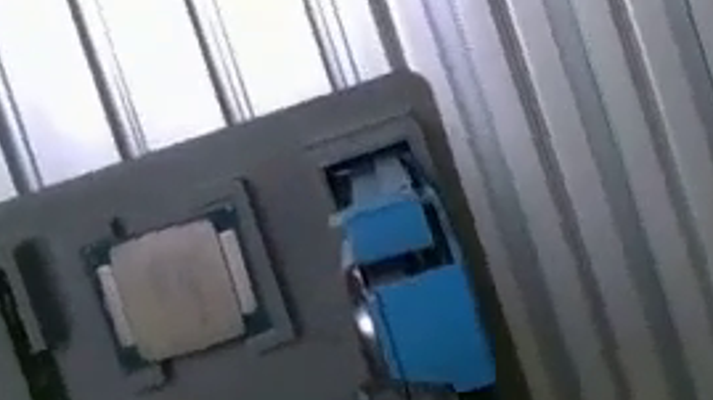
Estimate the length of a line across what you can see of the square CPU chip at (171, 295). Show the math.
Physical span ≈ 5.2 cm
Opposite edges: (105, 315), (253, 271)
Span in pixels = √((253 - 105)² + (315 - 271)²) = 154 px
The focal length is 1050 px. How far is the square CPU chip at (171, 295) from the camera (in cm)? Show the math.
Depth = focal length × physical span / span in pixels = 1050 × 5.2 / 154 = 35.5 cm
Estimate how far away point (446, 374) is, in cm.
21.6
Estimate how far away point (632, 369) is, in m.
0.38
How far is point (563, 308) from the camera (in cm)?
37.4
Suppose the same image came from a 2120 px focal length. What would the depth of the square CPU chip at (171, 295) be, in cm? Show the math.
Depth = focal length × physical span / span in pixels = 2120 × 5.2 / 154 = 71.6 cm
